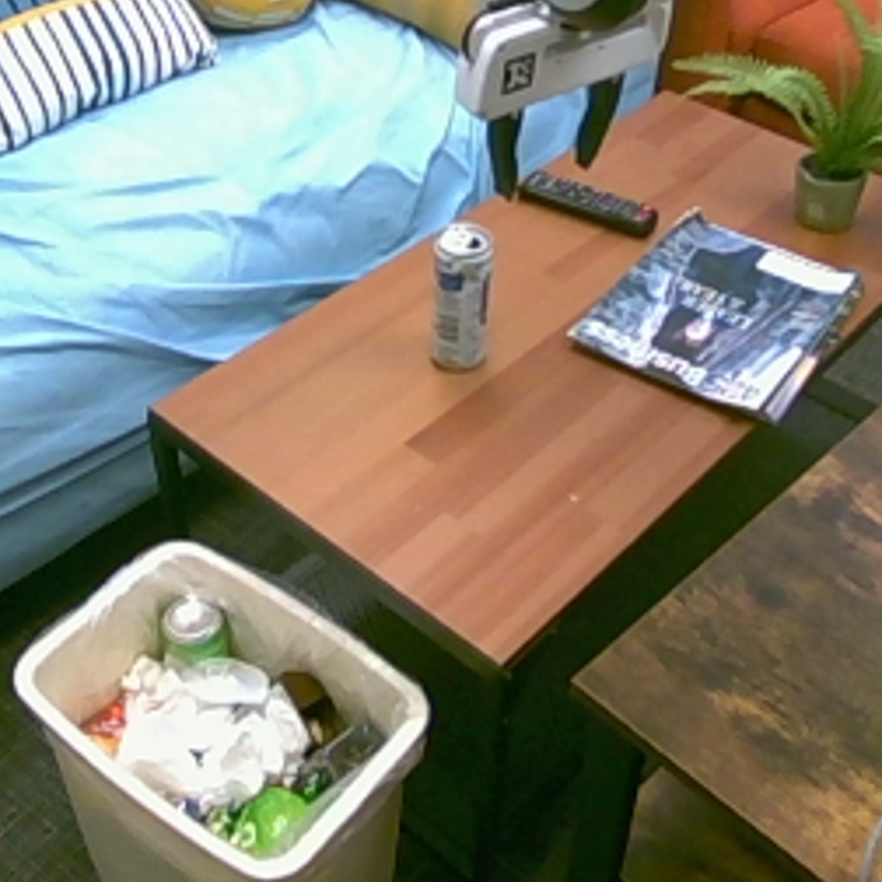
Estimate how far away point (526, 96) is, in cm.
110.3
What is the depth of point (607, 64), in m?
1.141
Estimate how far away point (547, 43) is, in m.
1.088
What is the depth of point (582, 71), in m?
1.127
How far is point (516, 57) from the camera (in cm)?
107.5
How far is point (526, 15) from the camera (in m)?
1.072
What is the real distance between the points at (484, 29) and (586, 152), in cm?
20.3
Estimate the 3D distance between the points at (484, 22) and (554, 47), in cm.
7.3
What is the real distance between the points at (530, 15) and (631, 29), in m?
0.108
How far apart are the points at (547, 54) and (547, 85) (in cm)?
2.8
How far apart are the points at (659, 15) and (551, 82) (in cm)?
11.3
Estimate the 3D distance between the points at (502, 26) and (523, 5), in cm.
2.4
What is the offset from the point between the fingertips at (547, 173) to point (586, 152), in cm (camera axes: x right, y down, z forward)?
3.4, -1.9, 1.1
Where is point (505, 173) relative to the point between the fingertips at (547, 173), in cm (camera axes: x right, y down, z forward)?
-3.9, 0.2, -4.0
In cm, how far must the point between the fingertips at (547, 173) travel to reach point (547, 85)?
11.3
